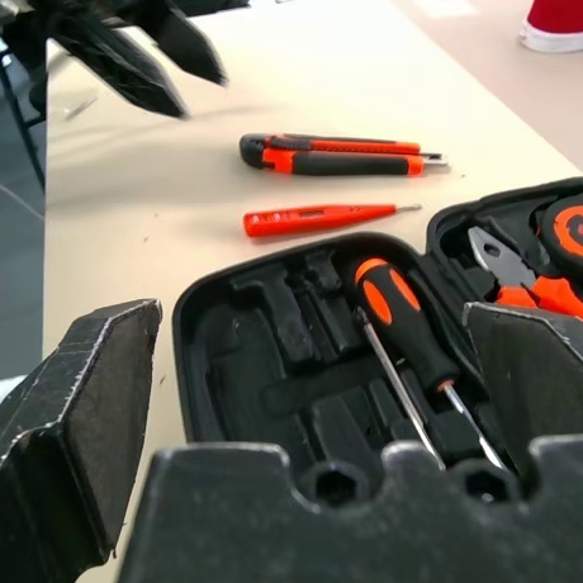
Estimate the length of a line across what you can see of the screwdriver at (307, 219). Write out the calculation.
Real span ≈ 12.3 cm
Edge pixels: (243, 225), (419, 209)
Span in pixels = √((419 - 243)² + (225 - 209)²) = 177 px
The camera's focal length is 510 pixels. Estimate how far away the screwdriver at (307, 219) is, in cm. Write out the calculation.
Depth = focal length · real span / span in pixels = 510 · 12.3 / 177 = 35.4 cm
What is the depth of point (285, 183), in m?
0.378
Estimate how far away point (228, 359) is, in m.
0.266
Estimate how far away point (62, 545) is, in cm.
6.2
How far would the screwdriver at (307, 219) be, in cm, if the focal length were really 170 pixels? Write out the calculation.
Depth = focal length · real span / span in pixels = 170 · 12.3 / 177 = 11.8 cm
